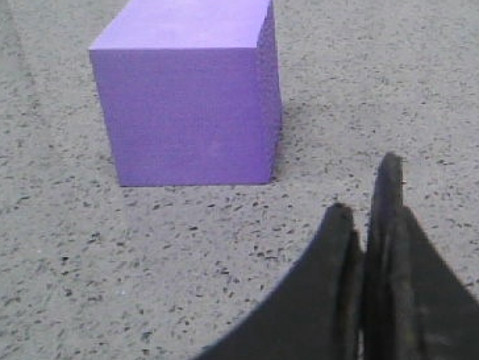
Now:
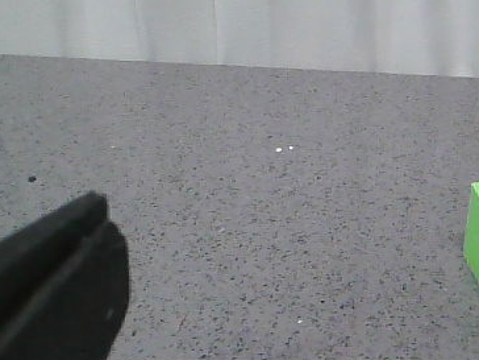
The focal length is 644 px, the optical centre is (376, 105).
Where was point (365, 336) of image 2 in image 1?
[384, 54]
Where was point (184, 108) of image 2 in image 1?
out of view
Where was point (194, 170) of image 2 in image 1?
out of view
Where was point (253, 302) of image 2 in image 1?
hidden
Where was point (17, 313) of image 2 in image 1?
on the gripper
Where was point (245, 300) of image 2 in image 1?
hidden
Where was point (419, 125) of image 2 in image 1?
out of view
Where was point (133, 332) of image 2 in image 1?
hidden
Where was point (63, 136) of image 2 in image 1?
out of view
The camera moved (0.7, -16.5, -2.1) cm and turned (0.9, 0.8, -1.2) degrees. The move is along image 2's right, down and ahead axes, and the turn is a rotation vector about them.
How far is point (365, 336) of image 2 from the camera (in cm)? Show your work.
Match in image 1: (384, 54)
Lens distortion: small
Without the rotation = (384, 54) rotated by (-0.9, -0.8, 1.2) degrees = (376, 64)
Disparity in y = 64 − 336 = -272 px
Pixels from centre = 64 − 105 = -41 px
Depth = (focal length × move down − pixels from centre × move ahead) / disparity = (644 × (-16.5) − (-41) × (-2.1)) / (-272) = (-10626 − 86.1) / (-272) = -10712.1 / (-272) = 39.4 cm
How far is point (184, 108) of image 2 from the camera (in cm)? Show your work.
Match in image 1: out of view, so can't triangulate
Depth ≈ 65.7 cm
